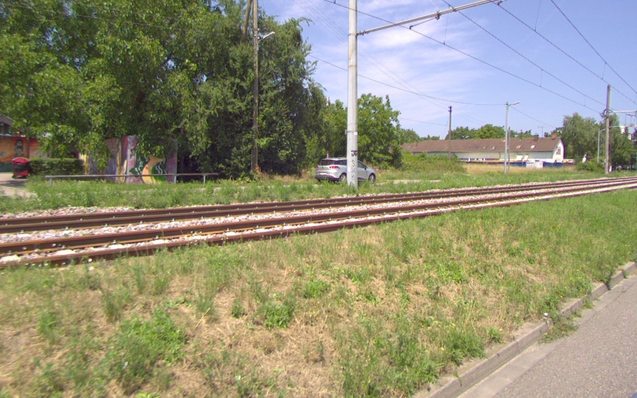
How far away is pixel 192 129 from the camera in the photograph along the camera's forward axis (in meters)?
20.8

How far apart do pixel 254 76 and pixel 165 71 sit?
4.34m

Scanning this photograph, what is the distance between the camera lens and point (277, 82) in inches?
935

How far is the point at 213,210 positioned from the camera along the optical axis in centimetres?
1102

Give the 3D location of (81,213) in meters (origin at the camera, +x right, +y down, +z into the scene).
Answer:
(-5.13, 0.31, 9.42)

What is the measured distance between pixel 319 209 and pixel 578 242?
5.39m

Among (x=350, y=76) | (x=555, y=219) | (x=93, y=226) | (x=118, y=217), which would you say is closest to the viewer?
(x=93, y=226)

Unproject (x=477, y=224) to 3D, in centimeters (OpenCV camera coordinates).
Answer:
(236, 36, 686)

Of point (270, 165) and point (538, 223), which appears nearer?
point (538, 223)

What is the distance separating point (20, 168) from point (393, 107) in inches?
1400

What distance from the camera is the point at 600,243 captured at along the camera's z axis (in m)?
7.89

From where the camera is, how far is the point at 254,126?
22.1 m

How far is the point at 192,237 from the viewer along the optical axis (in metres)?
6.91

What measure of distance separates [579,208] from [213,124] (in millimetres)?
16481

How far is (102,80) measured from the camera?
19812mm

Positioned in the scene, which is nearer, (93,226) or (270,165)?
(93,226)

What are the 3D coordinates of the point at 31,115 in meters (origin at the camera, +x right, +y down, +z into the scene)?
(-13.61, -3.80, 20.23)

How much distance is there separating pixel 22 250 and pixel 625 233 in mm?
10336

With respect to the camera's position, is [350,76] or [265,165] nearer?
[350,76]

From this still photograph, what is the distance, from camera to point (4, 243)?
5.34 metres

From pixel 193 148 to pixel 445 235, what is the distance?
1774cm

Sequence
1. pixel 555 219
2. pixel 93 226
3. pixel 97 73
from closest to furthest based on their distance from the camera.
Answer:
pixel 93 226
pixel 555 219
pixel 97 73

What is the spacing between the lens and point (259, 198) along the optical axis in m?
13.3
